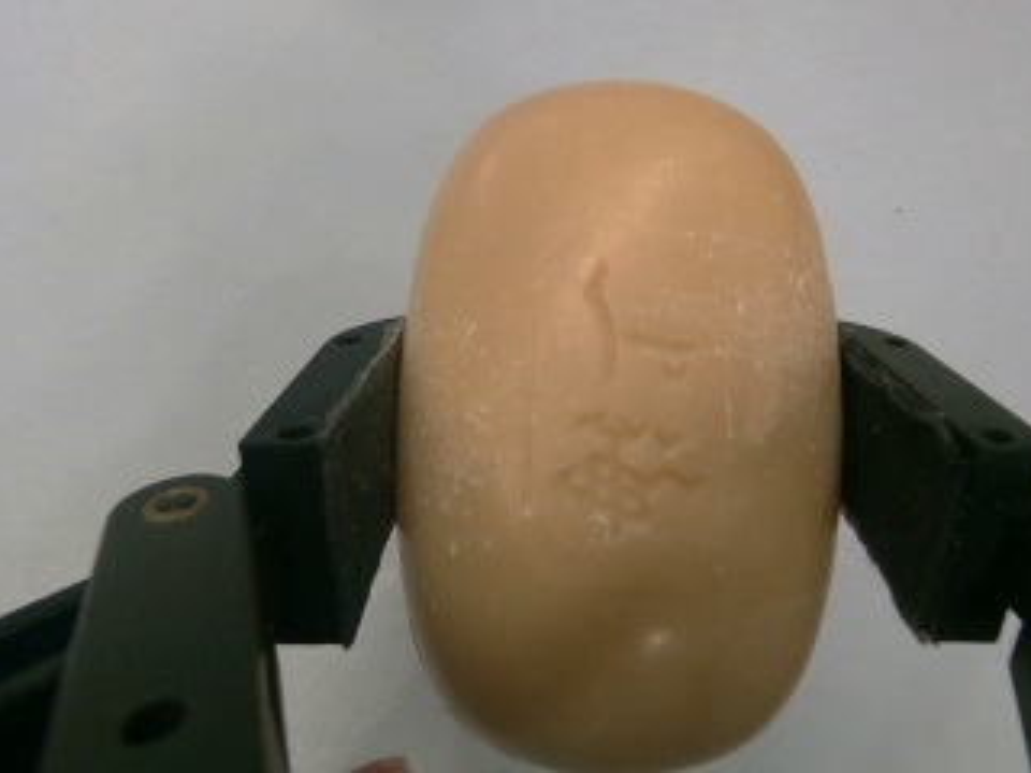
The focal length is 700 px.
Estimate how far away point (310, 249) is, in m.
0.170
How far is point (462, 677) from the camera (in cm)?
8.0
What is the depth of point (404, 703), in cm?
14.9
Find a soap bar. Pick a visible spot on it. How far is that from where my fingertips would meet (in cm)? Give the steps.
Where the fingertips would meet: at (601, 356), depth ≈ 10.8 cm
Soap bar: at (620, 381), depth ≈ 7.6 cm
Forward = object depth − fingertip depth = 7.6 − 10.8 = -3.2 cm
Right of the fingertips ≈ 0.1 cm
Down from the fingertips ≈ 0.4 cm
Total distance = √(forward² + right² + down²) = √((-3.2)² + 0.1² + 0.4²) = 3.2 cm
